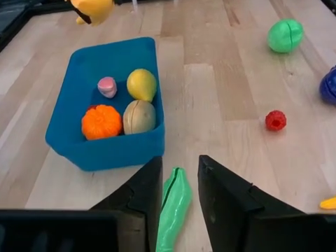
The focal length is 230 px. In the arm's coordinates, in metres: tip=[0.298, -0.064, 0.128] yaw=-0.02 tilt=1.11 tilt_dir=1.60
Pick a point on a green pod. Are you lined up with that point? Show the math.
Green pod: at (174, 203)
Going straight down, the gripper lands at: (182, 249)
Error right in the image ≈ -0.005 m
Error up in the image ≈ 0.031 m
Image right, in the arm's axes = (cos(yaw), sin(yaw)) = (cos(-0.02), sin(-0.02)) = (1.000, -0.020)
Image up, in the arm's axes = (-sin(yaw), cos(yaw)) = (0.020, 1.000)
Move = error right * image right + error up * image up = -0.005 * (1.000, -0.020) + 0.031 * (0.020, 1.000) = (-0.004, 0.031) m
Target = tip + move = (0.298, -0.064) + (-0.004, 0.031) = (0.294, -0.033) m
Length of the move = sqrt((-0.004)^2 + 0.031^2) = 0.031 m
Lined up (within 0.02 m)? 0.031 >= 0.02, so no
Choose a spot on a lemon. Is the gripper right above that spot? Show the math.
Lemon: at (141, 83)
Going straight down, the gripper lands at: (182, 249)
Error right in the image ≈ -0.038 m
Error up in the image ≈ 0.198 m
Image right, in the arm's axes = (cos(yaw), sin(yaw)) = (cos(-0.02), sin(-0.02)) = (1.000, -0.020)
Image up, in the arm's axes = (-sin(yaw), cos(yaw)) = (0.020, 1.000)
Move = error right * image right + error up * image up = -0.038 * (1.000, -0.020) + 0.198 * (0.020, 1.000) = (-0.034, 0.199) m
Target = tip + move = (0.298, -0.064) + (-0.034, 0.199) = (0.264, 0.135) m
Length of the move = sqrt((-0.034)^2 + 0.199^2) = 0.202 m
Lined up (within 0.02 m)? 0.202 >= 0.02, so no
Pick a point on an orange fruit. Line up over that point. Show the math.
Orange fruit: at (102, 120)
Going straight down, the gripper lands at: (182, 249)
Error right in the image ≈ -0.086 m
Error up in the image ≈ 0.135 m
Image right, in the arm's axes = (cos(yaw), sin(yaw)) = (cos(-0.02), sin(-0.02)) = (1.000, -0.020)
Image up, in the arm's axes = (-sin(yaw), cos(yaw)) = (0.020, 1.000)
Move = error right * image right + error up * image up = -0.086 * (1.000, -0.020) + 0.135 * (0.020, 1.000) = (-0.083, 0.137) m
Target = tip + move = (0.298, -0.064) + (-0.083, 0.137) = (0.215, 0.073) m
Length of the move = sqrt((-0.083)^2 + 0.137^2) = 0.160 m
Lined up before the move (within 0.02 m)? 0.160 >= 0.02, so no
